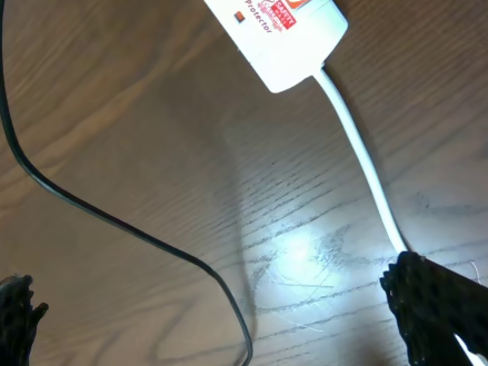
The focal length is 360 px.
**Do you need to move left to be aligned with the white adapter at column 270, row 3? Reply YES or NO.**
NO

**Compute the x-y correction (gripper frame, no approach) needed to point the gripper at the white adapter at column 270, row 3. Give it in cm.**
4.7 to the right, 6.9 up

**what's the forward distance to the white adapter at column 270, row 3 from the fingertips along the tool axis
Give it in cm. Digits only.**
18.6

